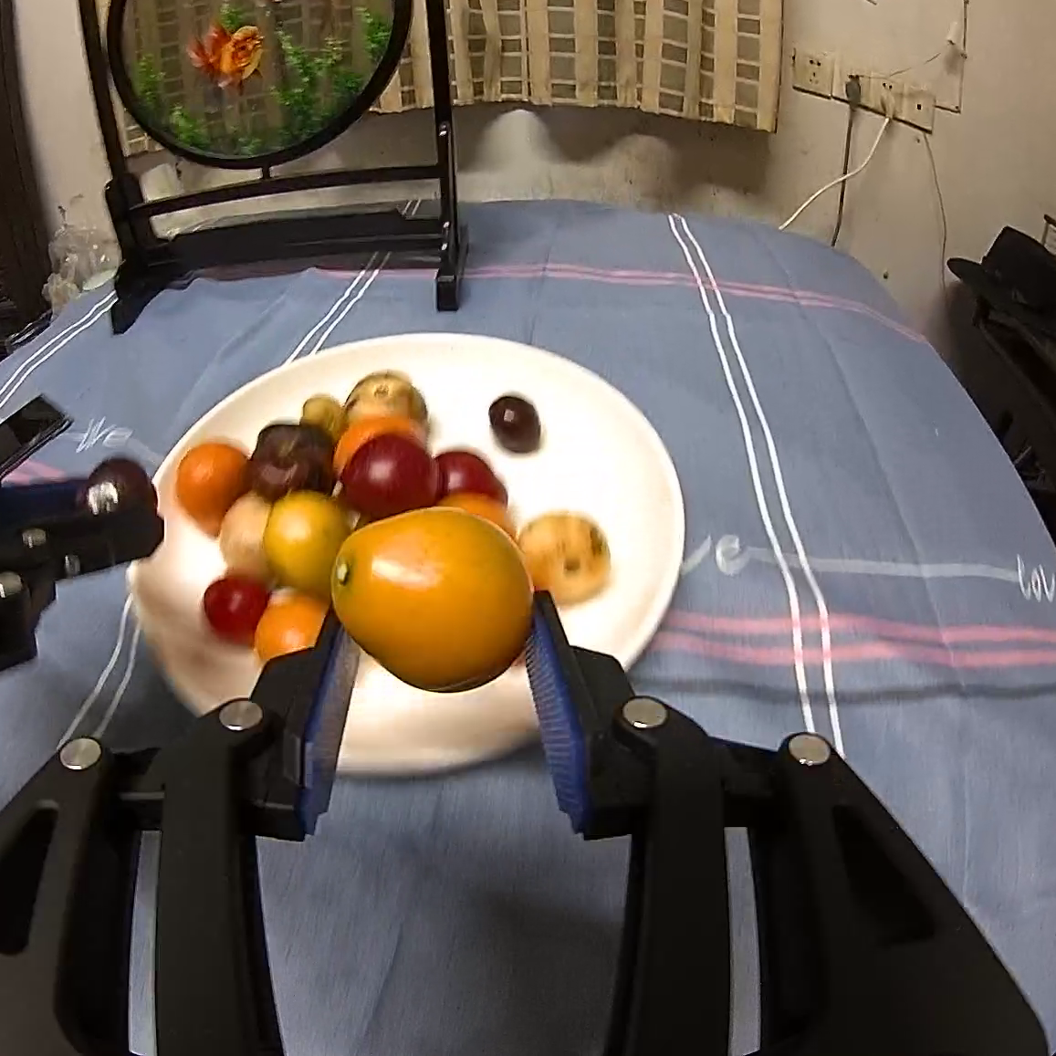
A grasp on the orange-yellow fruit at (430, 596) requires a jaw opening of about 3.6 centimeters.
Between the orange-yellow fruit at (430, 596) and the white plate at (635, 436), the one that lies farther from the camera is the white plate.
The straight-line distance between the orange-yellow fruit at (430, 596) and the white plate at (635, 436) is 19.7 centimeters.
